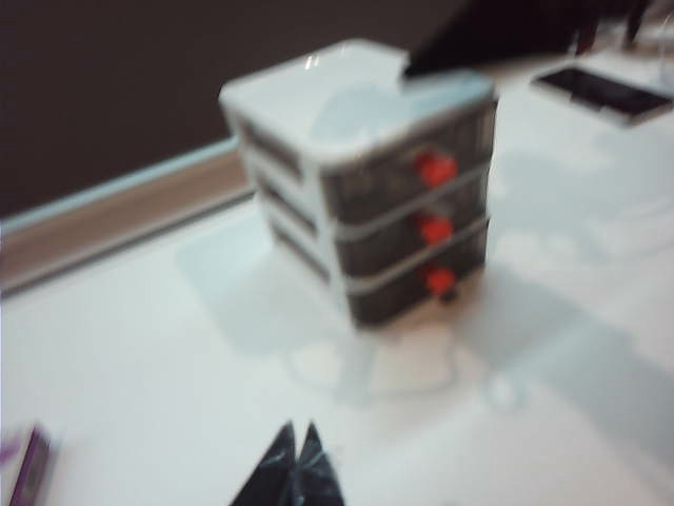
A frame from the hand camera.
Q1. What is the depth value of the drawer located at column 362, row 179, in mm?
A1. 271 mm

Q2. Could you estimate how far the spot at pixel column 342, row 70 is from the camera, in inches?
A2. 14.7 in

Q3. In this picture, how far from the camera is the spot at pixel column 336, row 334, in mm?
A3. 375 mm

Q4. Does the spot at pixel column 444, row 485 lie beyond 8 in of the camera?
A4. yes

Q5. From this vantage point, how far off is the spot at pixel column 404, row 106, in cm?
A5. 30.3 cm

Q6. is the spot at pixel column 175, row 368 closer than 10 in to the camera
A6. no

